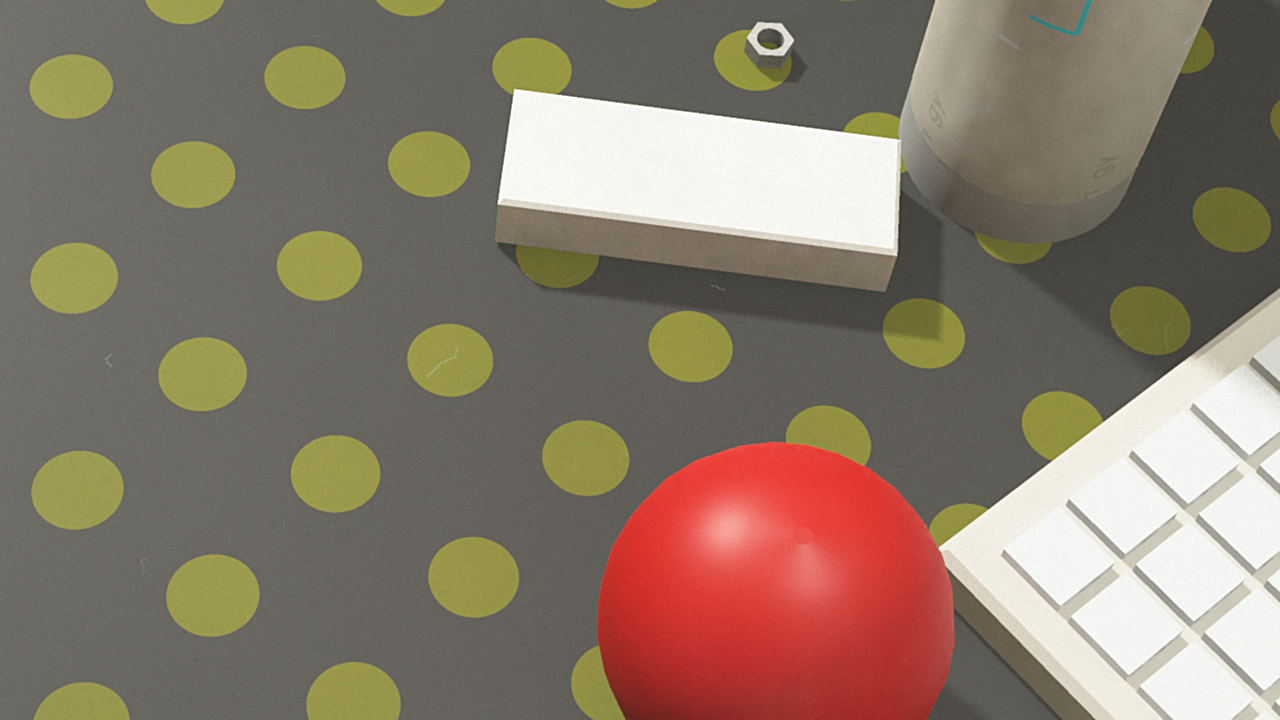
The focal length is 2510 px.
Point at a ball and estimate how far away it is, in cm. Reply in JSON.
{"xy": [775, 595], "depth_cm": 43.7}
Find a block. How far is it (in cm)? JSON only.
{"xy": [700, 191], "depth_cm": 54.4}
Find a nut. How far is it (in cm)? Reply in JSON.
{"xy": [770, 36], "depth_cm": 58.7}
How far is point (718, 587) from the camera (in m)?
0.44
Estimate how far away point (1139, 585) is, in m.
0.50
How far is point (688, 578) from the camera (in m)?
0.44
